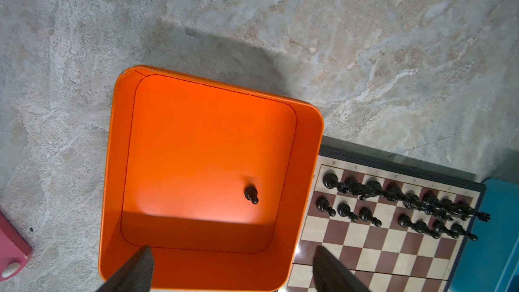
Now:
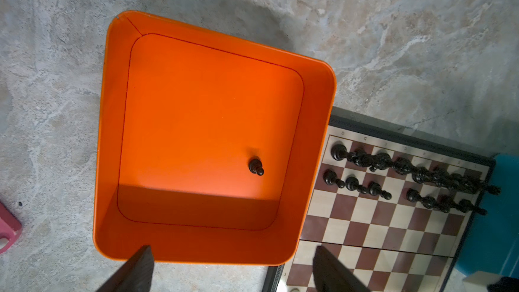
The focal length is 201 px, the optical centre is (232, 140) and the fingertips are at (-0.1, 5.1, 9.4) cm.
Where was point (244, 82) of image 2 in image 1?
[240, 117]
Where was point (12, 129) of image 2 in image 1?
[26, 162]
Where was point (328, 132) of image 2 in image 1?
[319, 164]
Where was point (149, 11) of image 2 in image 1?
[153, 57]
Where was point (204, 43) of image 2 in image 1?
[204, 84]
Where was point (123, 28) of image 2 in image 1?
[131, 79]
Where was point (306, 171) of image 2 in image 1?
[299, 198]
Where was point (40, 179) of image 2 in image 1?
[50, 207]
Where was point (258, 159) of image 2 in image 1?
[253, 187]
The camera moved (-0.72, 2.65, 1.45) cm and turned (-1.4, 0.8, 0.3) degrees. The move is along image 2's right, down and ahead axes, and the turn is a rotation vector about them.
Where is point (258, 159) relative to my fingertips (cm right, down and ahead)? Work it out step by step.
Match in image 1: (253, 187)
Lens distortion: small, but non-square pixels can throw off triangulation
Depth ≈ 23.1 cm
Right of the camera ≈ 2.9 cm
Down from the camera ≈ 2.0 cm
From the fingertips = (right, down, depth) − fingertips = (2.9, 2.0, 23.1) − (-0.1, 5.1, 9.4) = (3.0, -3.1, 13.7) cm
Between the fingers? no
